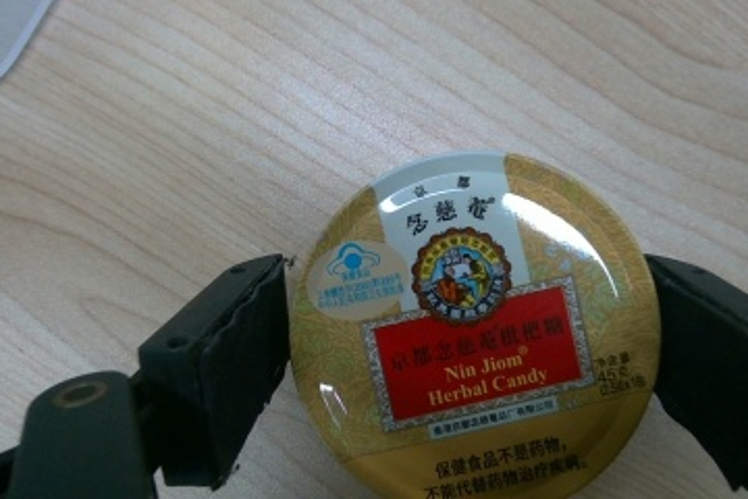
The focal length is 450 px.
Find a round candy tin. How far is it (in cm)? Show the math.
Pixel: (474, 335)
Edges: (291, 327), (657, 322)
Size in the image = √((657 − 291)² + (327 − 322)²) = 366 px
Physical size ≈ 6.2 cm
Depth = focal length × physical size / size in the image = 450 × 6.2 / 366 = 7.6 cm
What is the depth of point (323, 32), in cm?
10.7
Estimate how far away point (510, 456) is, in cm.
7.5
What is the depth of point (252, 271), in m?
0.082
